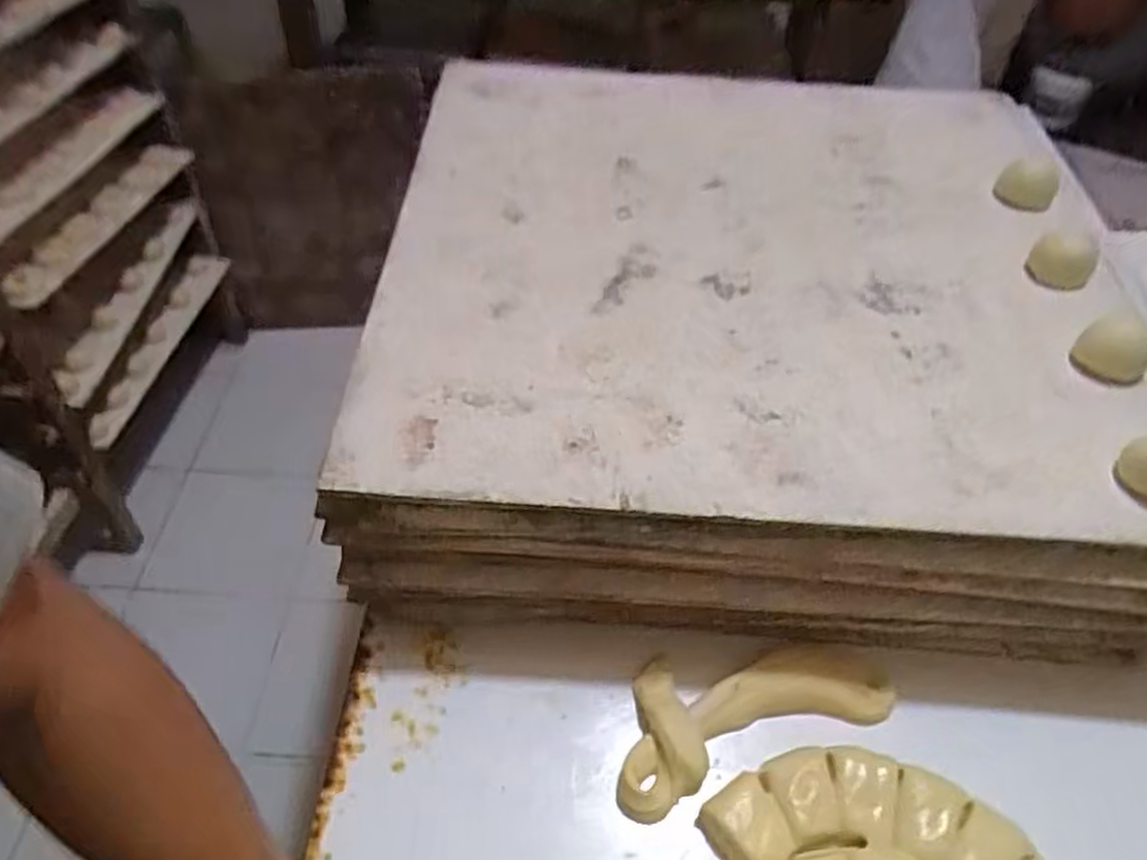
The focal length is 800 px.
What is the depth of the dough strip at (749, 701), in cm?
55.1
